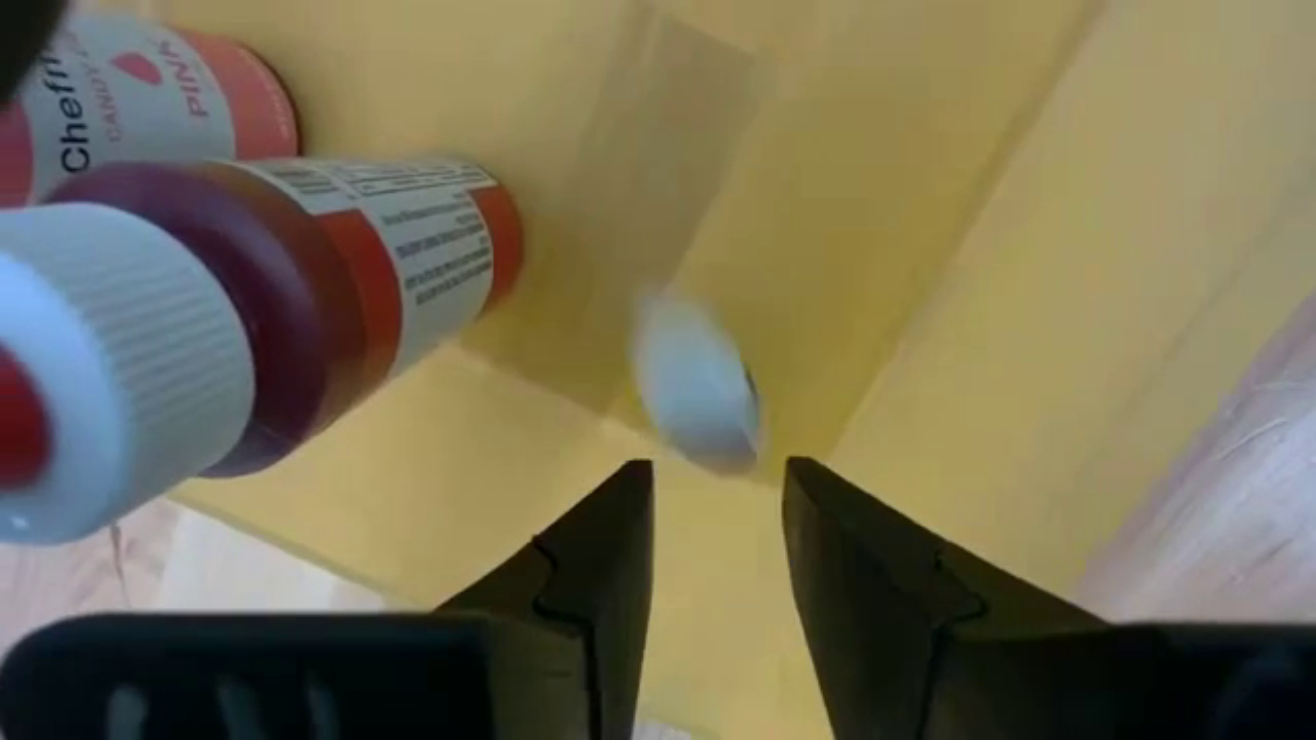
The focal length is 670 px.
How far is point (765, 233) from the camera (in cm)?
13.6
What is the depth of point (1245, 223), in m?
0.128
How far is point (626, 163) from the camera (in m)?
0.133
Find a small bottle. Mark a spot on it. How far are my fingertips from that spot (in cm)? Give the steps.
Where the fingertips would meet: at (724, 493), depth ≈ 11.0 cm
Small bottle: at (235, 288), depth ≈ 7.0 cm
Forward = object depth - fingertip depth = 7.0 - 11.0 = -4.0 cm
Right of the fingertips ≈ -5.6 cm
Down from the fingertips ≈ -2.8 cm
Straight-line distance = √(forward² + right² + down²) = √((-4.0)² + (-5.6)² + (-2.8)²) = 7.4 cm
